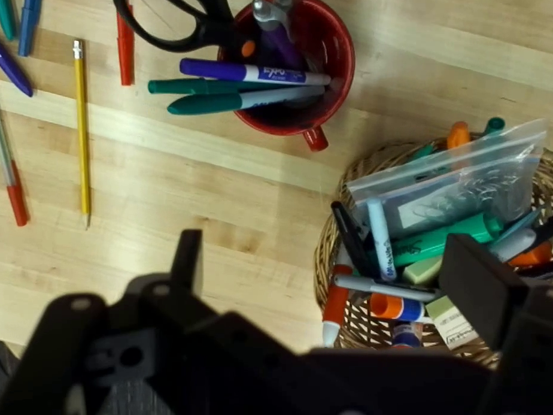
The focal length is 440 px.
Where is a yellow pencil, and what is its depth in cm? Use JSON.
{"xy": [82, 139], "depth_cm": 39.5}
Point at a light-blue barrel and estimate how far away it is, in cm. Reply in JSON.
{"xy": [267, 97], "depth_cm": 30.5}
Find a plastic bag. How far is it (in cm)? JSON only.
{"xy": [459, 187], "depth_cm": 26.3}
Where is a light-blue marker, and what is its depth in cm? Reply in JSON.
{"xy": [379, 238], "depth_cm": 26.7}
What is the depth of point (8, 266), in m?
0.454
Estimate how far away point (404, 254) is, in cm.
29.5
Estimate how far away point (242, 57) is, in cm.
28.7
